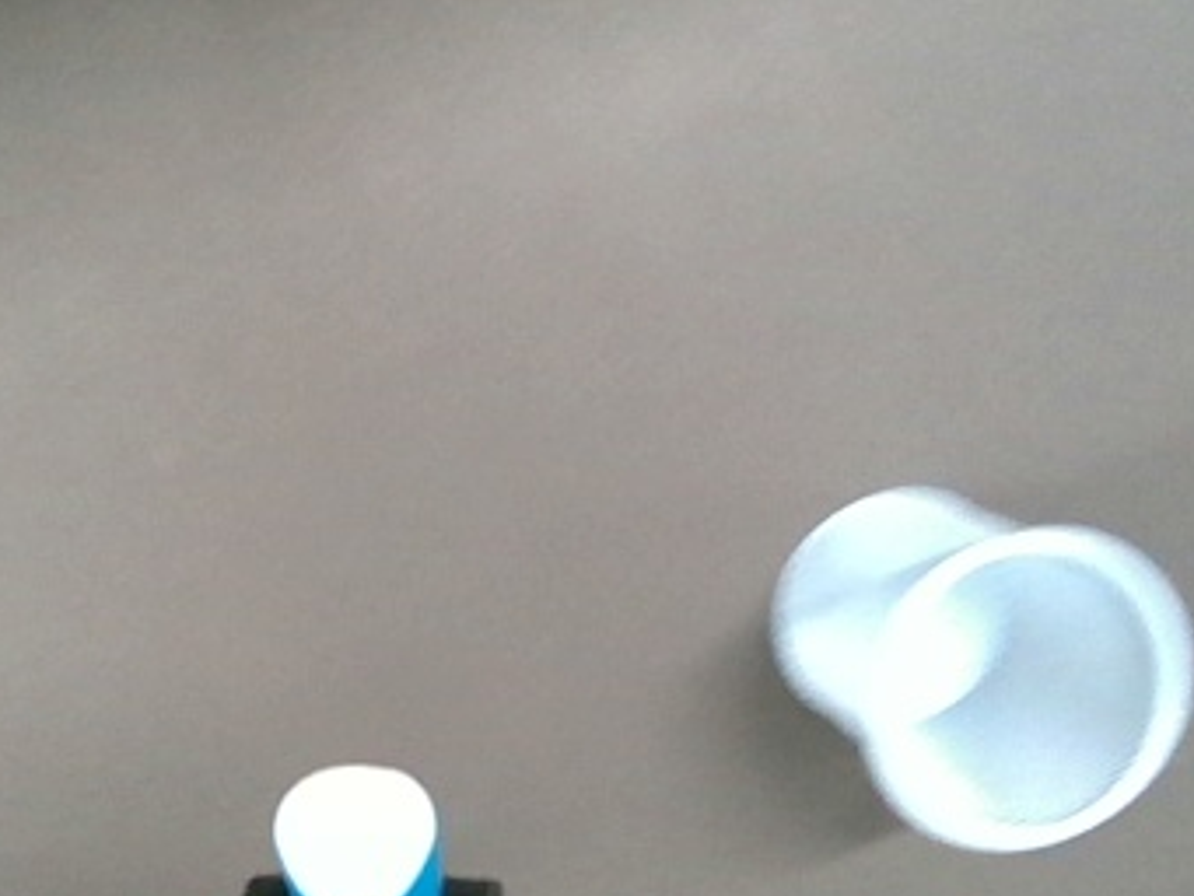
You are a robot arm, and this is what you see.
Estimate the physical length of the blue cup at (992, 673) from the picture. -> 12.9 cm
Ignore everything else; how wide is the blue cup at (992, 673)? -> 9.2 cm
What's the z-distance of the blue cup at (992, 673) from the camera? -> 45.8 cm
